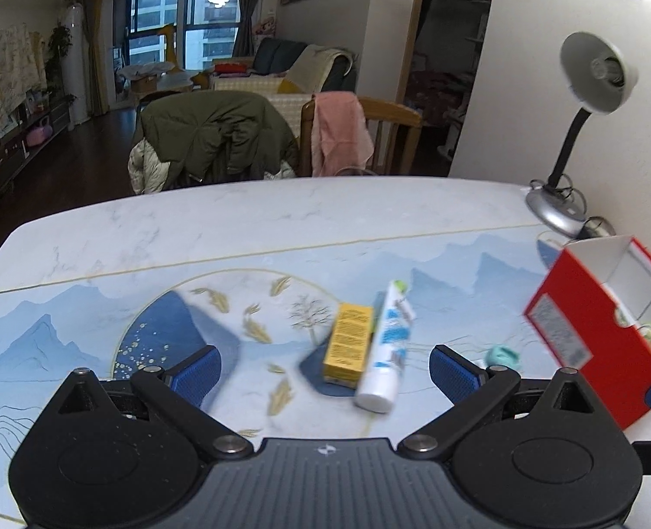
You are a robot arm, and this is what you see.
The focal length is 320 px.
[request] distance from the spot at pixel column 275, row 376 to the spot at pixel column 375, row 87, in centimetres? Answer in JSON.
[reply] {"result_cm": 204.5}
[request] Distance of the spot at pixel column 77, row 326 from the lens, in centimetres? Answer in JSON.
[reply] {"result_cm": 26.6}
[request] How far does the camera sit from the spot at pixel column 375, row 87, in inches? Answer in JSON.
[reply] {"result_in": 73.0}
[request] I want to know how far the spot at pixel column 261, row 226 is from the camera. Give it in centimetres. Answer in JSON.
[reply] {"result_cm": 42.5}
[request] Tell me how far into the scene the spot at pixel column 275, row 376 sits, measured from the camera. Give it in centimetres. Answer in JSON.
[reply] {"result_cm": 26.5}
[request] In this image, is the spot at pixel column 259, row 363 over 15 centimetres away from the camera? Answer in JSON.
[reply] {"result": true}
